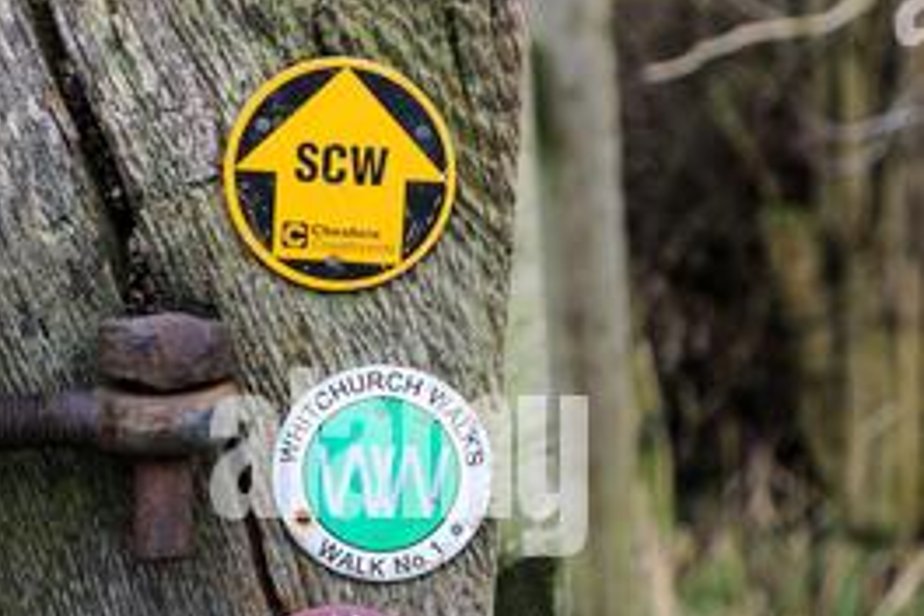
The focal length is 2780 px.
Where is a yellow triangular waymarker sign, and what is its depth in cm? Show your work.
Position in the image: (341, 173)
Endpoints: (281, 271), (400, 78)
Apparent span = sqrt((400 - 281)^2 + (271 - 78)^2) = 227 px
True span: about 7.5 cm
Depth = focal length * true span / apparent span = 2780 * 7.5 / 227 = 91.9 cm
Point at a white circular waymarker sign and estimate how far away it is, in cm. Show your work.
Position in the image: (383, 474)
Endpoints: (278, 498), (488, 449)
Apparent span = sqrt((488 - 278)^2 + (498 - 449)^2) = 216 px
True span: about 7.2 cm
Depth = focal length * true span / apparent span = 2780 * 7.2 / 216 = 92.7 cm
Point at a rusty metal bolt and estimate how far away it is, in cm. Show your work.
Position in the image: (162, 351)
Endpoints: (99, 351), (229, 355)
Apparent span = sqrt((229 - 99)^2 + (355 - 351)^2) = 130 px
True span: about 4.2 cm
Depth = focal length * true span / apparent span = 2780 * 4.2 / 130 = 89.8 cm
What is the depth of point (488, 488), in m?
0.946
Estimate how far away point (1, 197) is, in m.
0.909
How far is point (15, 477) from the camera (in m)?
0.926
